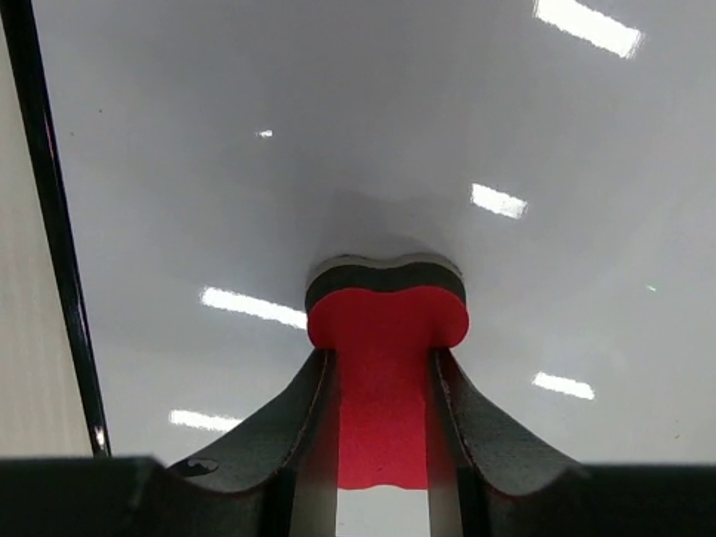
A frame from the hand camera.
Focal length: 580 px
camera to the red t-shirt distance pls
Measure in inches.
No red t-shirt in this image

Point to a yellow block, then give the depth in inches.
Not in the image

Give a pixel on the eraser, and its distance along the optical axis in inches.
[388, 345], 5.5 inches

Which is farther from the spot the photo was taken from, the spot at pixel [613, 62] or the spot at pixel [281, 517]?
The spot at pixel [613, 62]

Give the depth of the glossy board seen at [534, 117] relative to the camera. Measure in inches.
Approx. 4.8 inches

